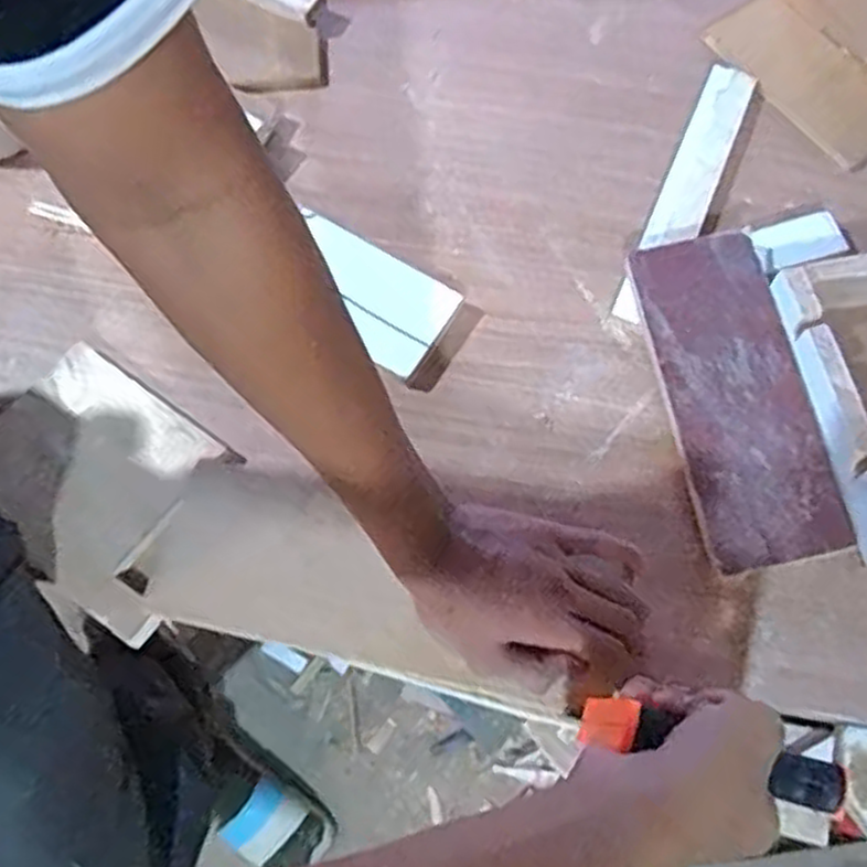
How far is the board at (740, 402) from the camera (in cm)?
57.5
